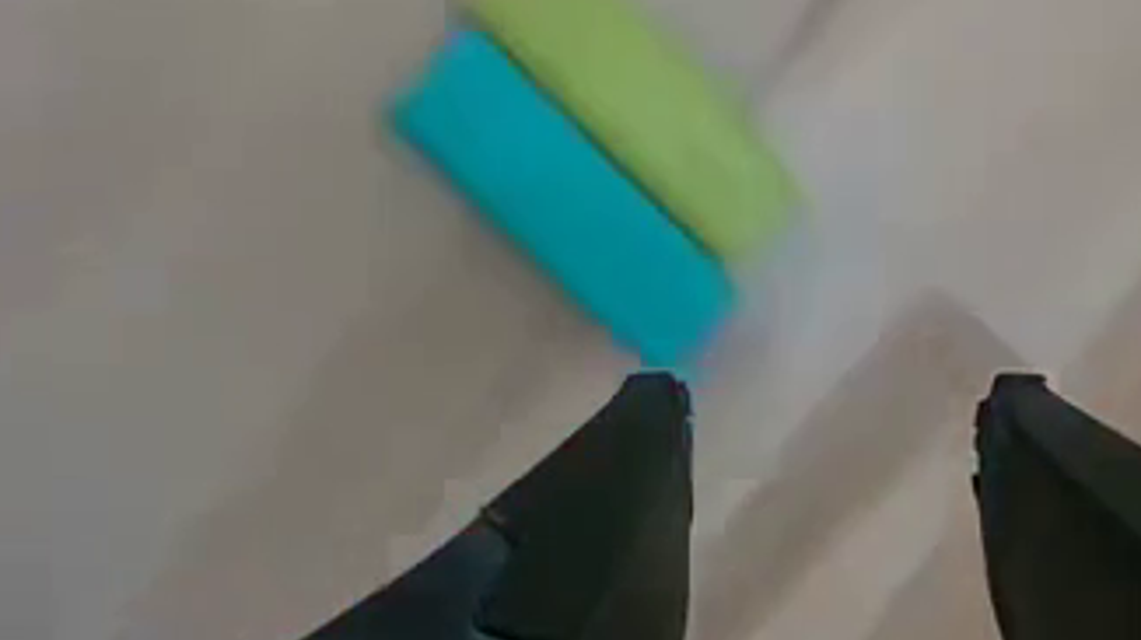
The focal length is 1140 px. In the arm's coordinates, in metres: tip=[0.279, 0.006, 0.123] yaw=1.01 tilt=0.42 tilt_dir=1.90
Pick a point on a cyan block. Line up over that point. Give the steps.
Cyan block: at (481, 120)
Where the gripper would land: (624, 306)
Error right in the image ≈ -0.029 m
Error up in the image ≈ 0.036 m
Image right, in the arm's axes = (cos(yaw), sin(yaw)) = (cos(1.01), sin(1.01)) = (0.532, 0.847)
Image up, in the arm's axes = (-sin(yaw), cos(yaw)) = (-0.847, 0.532)
Move = error right * image right + error up * image up = -0.029 * (0.532, 0.847) + 0.036 * (-0.847, 0.532) = (-0.046, -0.005) m
Goal = tip + move = (0.279, 0.006) + (-0.046, -0.005) = (0.233, 0.001) m
Length of the move = sqrt((-0.046)^2 + (-0.005)^2) = 0.046 m
Lined up to begin with (within 0.02 m)? 0.046 >= 0.02, so no
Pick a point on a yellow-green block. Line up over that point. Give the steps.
Yellow-green block: at (596, 54)
Where the gripper would land: (624, 306)
Error right in the image ≈ -0.006 m
Error up in the image ≈ 0.049 m
Image right, in the arm's axes = (cos(yaw), sin(yaw)) = (cos(1.01), sin(1.01)) = (0.532, 0.847)
Image up, in the arm's axes = (-sin(yaw), cos(yaw)) = (-0.847, 0.532)
Move = error right * image right + error up * image up = -0.006 * (0.532, 0.847) + 0.049 * (-0.847, 0.532) = (-0.045, 0.021) m
Goal = tip + move = (0.279, 0.006) + (-0.045, 0.021) = (0.234, 0.027) m
Length of the move = sqrt((-0.045)^2 + 0.021^2) = 0.050 m
Lined up to begin with (within 0.02 m)? 0.050 >= 0.02, so no
